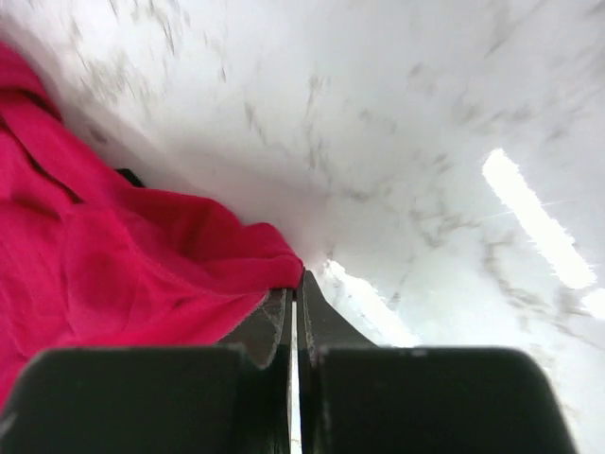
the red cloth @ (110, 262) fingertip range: 4.4 inches
